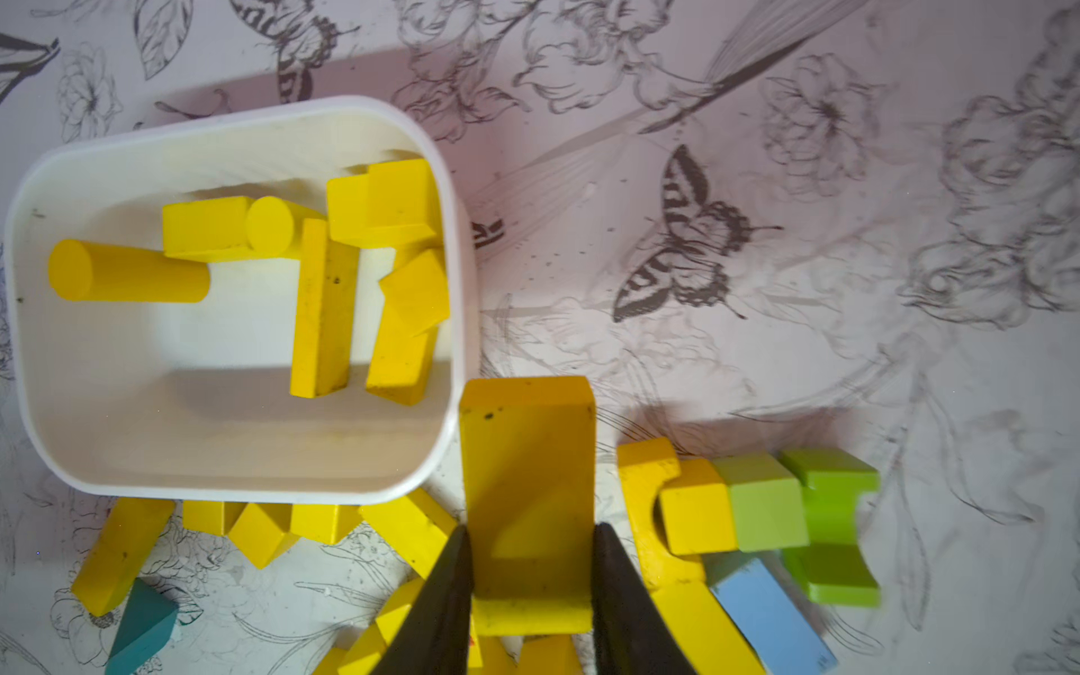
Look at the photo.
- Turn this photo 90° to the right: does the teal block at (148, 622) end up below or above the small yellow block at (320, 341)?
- above
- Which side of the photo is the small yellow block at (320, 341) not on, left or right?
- right
